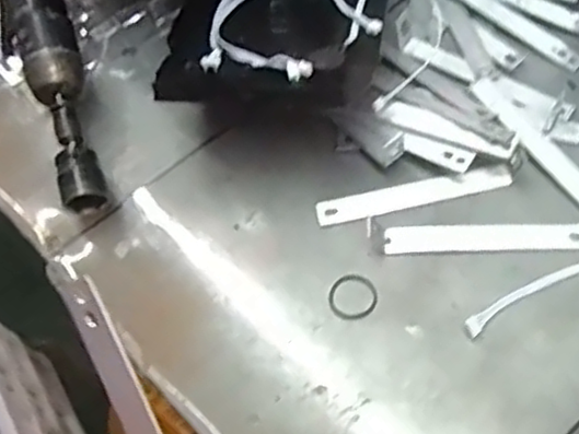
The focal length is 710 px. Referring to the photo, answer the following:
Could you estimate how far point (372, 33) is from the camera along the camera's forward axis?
1.738 feet

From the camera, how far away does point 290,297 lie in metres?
0.474

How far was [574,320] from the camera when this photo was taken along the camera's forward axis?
42.7cm

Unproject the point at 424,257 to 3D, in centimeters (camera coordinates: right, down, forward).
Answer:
(9.3, 2.8, 47.2)

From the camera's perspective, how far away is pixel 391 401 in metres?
0.422

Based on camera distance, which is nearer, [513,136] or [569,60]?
[513,136]

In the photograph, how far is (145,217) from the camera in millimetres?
525

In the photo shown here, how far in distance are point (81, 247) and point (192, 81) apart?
143mm

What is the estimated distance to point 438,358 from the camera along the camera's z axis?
43.2 centimetres

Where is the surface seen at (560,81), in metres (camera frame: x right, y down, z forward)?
(0.210, -0.104, 0.532)

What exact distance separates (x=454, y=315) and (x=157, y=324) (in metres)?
0.197

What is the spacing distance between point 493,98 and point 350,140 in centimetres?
10.8

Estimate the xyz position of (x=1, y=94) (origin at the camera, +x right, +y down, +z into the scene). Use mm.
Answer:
(-219, -92, 606)

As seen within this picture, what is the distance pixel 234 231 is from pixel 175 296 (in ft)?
0.202

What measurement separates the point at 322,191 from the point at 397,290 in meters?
0.097

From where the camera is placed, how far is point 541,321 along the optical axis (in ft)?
1.414

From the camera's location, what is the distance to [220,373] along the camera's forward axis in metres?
0.454

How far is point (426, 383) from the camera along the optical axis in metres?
0.425

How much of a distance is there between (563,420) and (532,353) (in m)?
0.047
